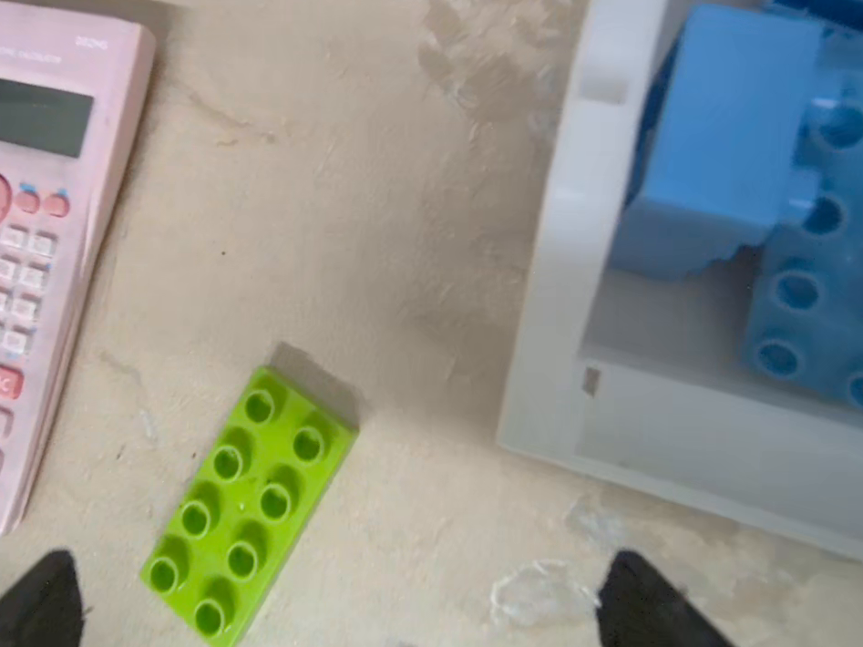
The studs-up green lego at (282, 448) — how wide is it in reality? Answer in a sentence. It measures about 3.2 centimetres.
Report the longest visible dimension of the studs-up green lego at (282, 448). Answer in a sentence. It measures roughly 6.3 centimetres.
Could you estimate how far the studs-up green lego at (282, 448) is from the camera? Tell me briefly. Depth: 16.3 centimetres.
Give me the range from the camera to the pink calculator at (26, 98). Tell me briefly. Roughly 19.4 centimetres from the viewpoint.
